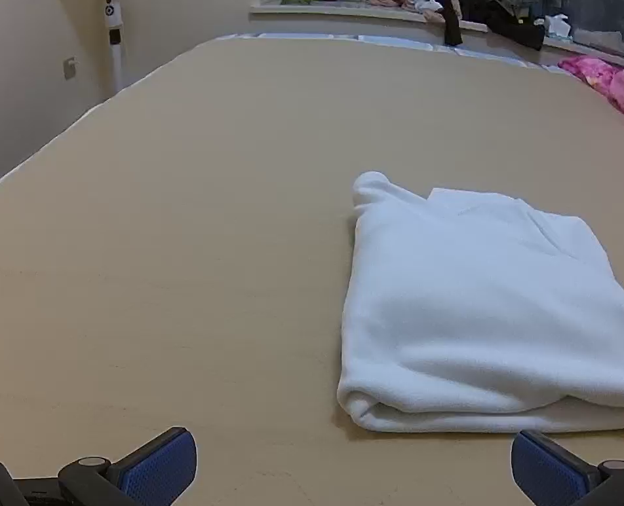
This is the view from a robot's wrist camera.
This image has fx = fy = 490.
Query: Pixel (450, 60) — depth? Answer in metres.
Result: 1.314 metres.
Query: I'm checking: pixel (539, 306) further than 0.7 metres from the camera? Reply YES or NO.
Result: NO.
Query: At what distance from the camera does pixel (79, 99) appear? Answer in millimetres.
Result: 1958 millimetres.
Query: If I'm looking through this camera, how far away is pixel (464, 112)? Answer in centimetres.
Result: 88.5 centimetres.
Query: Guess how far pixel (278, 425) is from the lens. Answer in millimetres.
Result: 304 millimetres.
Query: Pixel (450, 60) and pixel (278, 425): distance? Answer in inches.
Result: 50.8 inches.
